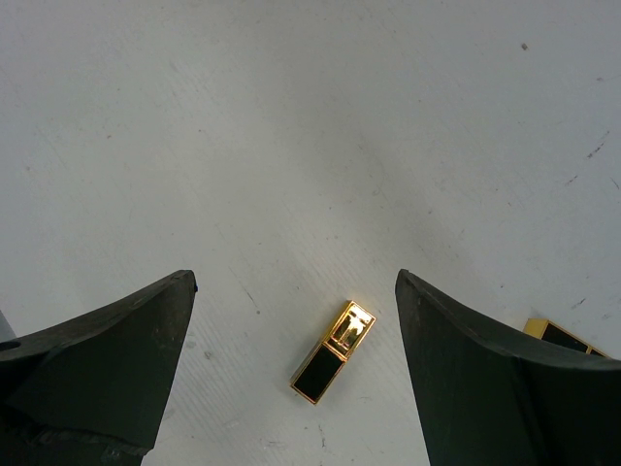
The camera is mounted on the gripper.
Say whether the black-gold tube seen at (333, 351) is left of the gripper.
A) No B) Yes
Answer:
A
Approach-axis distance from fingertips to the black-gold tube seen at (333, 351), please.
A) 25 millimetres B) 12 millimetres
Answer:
A
